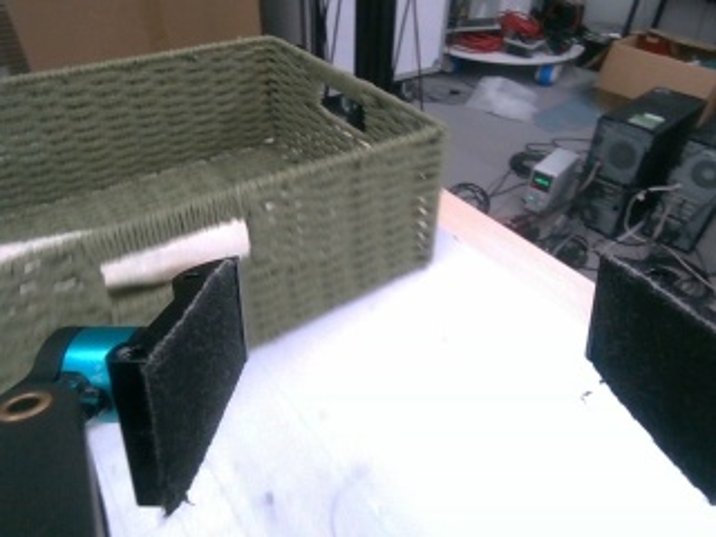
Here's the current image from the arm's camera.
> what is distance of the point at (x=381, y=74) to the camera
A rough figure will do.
The camera depth at the point at (x=381, y=74) is 1331 millimeters.
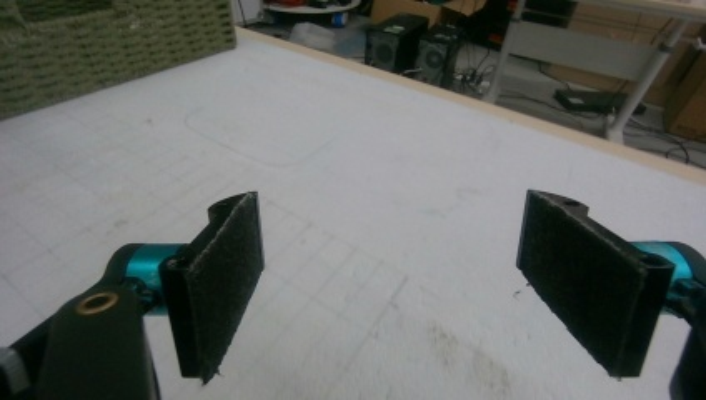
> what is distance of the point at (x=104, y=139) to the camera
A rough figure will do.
The camera depth at the point at (x=104, y=139) is 325 millimeters.
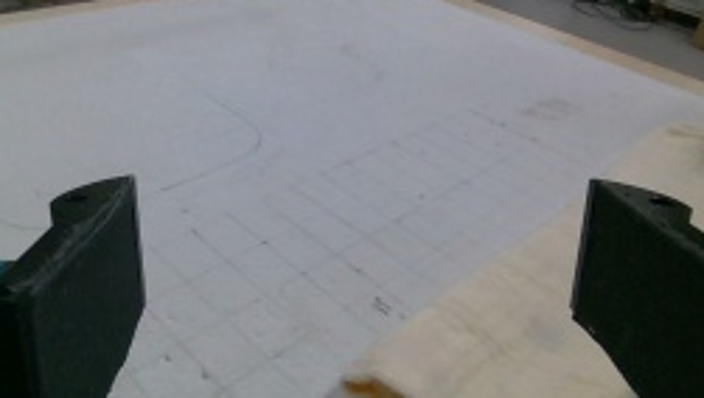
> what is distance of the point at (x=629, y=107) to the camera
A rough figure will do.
The camera depth at the point at (x=629, y=107) is 445 millimeters.
